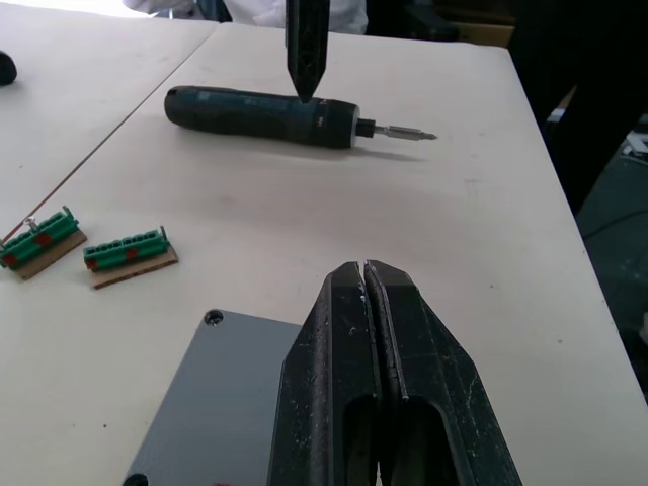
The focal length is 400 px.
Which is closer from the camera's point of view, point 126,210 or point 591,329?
point 591,329

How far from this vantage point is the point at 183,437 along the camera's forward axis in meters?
0.13

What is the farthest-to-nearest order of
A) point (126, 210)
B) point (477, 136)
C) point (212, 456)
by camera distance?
point (477, 136) → point (126, 210) → point (212, 456)

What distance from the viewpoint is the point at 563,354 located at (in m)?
0.22

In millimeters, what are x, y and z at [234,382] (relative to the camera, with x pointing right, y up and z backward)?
(-33, -51, -143)

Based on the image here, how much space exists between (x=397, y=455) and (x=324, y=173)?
0.28m

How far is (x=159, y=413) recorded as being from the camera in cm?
13.4

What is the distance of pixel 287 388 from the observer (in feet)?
0.20

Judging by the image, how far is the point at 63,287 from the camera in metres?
0.24

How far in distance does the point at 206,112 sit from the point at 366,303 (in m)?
0.31

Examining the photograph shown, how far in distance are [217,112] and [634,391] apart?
1.112ft

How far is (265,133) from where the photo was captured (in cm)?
34.2

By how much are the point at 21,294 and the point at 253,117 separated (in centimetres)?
20.7

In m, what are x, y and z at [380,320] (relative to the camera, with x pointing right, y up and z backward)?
(0.010, -0.014, -0.071)

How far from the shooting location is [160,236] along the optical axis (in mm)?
248

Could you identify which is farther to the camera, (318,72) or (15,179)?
(15,179)

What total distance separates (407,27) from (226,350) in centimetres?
88.9

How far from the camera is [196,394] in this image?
0.456ft

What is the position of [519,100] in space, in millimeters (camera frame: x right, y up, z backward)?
(206, 150, -419)

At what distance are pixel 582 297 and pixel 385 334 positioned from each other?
0.23 metres

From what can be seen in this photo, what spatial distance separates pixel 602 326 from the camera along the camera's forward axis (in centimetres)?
22.9

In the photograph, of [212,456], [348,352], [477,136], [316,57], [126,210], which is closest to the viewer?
[348,352]

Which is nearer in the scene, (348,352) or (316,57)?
(348,352)
